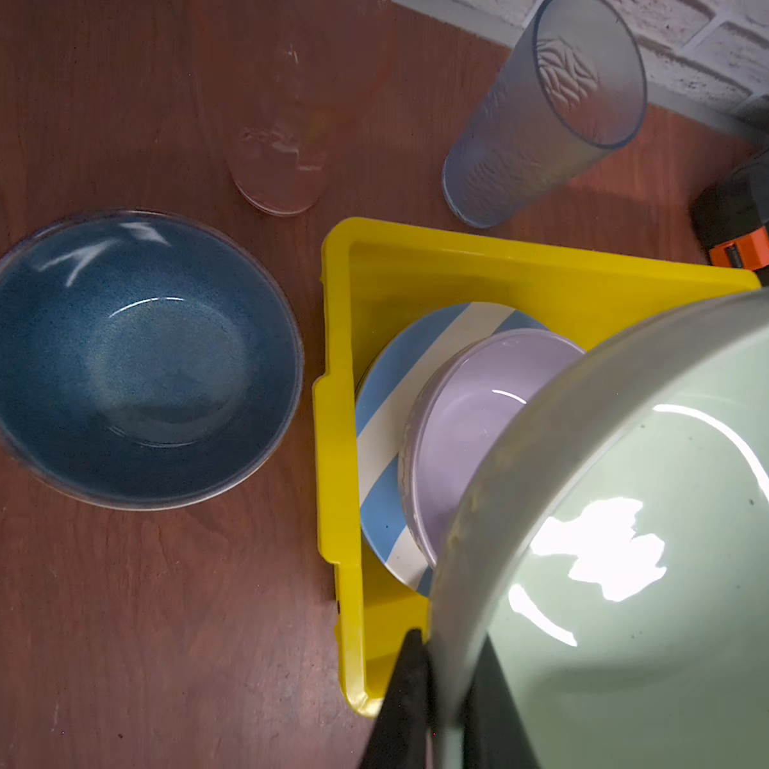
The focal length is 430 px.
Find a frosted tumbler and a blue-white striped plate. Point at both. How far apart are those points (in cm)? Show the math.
Frosted tumbler: pixel (525, 142), depth ≈ 25.6 cm
Blue-white striped plate: pixel (448, 329), depth ≈ 30.3 cm
Gap across the image ≈ 10.8 cm
Depth gap = 30.3 - 25.6 = 4.7 cm
Straight-line distance = √(gap across the image² + depth gap²) = √(10.8² + 4.7²) = 11.8 cm
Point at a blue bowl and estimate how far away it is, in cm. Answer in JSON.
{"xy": [132, 345], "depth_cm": 26.5}
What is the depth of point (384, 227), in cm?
23.9
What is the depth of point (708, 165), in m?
0.515
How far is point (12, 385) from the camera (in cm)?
20.7
